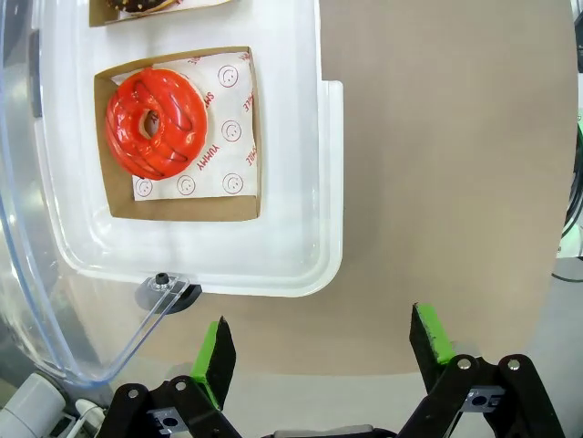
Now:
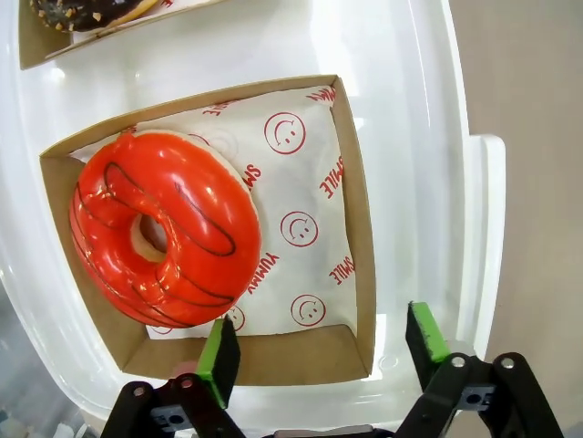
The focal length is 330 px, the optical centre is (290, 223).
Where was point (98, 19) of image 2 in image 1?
[140, 8]
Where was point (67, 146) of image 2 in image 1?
[112, 72]
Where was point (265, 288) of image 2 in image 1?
[209, 167]
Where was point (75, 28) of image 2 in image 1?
[126, 10]
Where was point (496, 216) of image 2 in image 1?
[339, 127]
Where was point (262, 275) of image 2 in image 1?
[209, 158]
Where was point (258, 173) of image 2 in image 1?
[212, 97]
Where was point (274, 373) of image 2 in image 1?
[205, 216]
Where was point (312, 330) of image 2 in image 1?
[234, 197]
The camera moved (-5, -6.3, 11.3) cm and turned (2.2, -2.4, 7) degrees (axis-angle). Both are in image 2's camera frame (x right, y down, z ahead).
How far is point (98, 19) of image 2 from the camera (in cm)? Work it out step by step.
Same point in image 1: (140, 8)
Lens distortion: too large to triangulate
Estimated depth ≈ 10.2 cm
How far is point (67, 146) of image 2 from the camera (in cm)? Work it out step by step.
Same point in image 1: (112, 72)
Lens distortion: too large to triangulate
Estimated depth ≈ 12.5 cm
